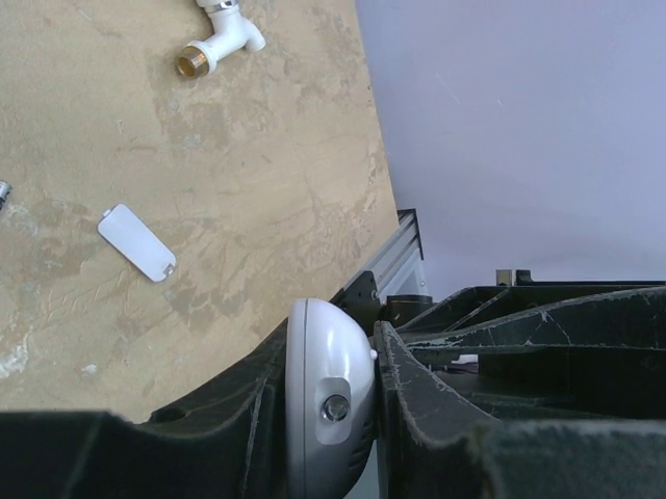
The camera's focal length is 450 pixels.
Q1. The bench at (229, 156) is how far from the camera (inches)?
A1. 16.5

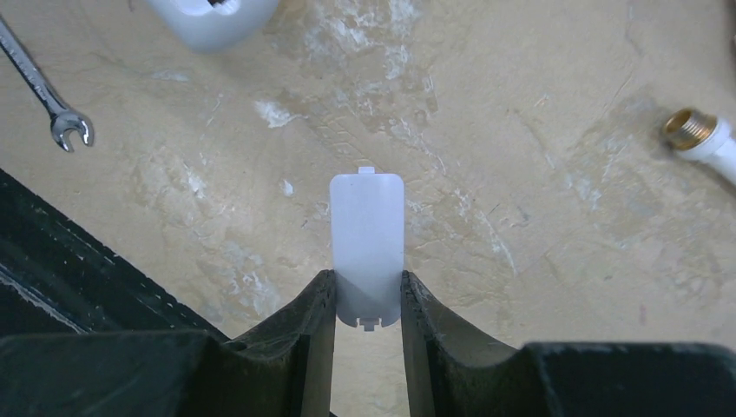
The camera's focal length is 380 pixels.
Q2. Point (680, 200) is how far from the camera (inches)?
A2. 9.4

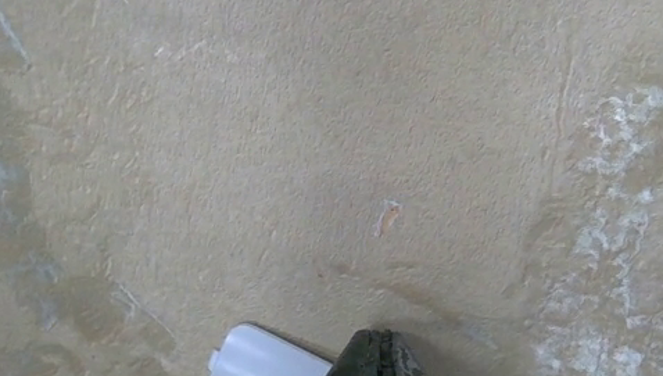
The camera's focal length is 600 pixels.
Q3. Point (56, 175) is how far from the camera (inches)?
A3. 6.2

